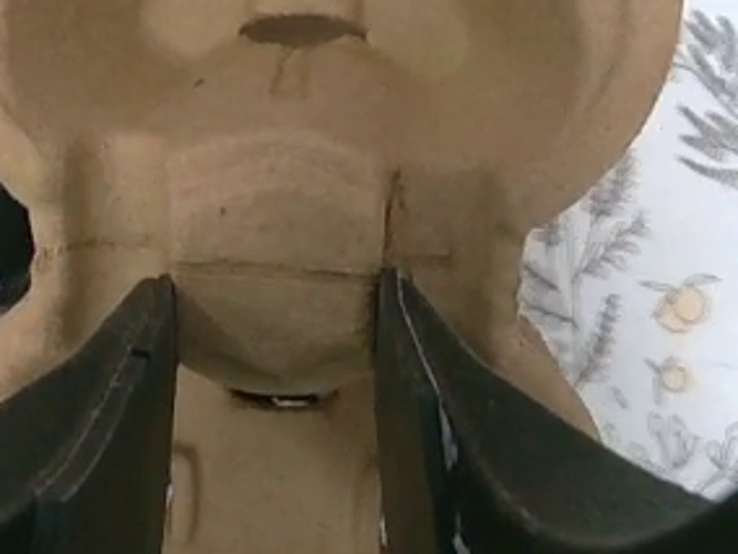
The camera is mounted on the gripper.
does the camera sit more than 2 inches from point x=120, y=425
Answer: yep
Using depth, how far is point x=432, y=414 from point x=214, y=490?
Answer: roughly 3.5 inches
Depth reading at point x=214, y=490?
Answer: roughly 7.0 inches
Can you see whether point x=162, y=417 or point x=42, y=407 is farther from the camera?
Answer: point x=162, y=417
Depth of point x=432, y=414 from the viewer?
Answer: roughly 4.0 inches
When you look at this picture and think about how far things are from the camera, which would you say is nearer, point x=492, y=511 or point x=601, y=74?
Answer: point x=492, y=511
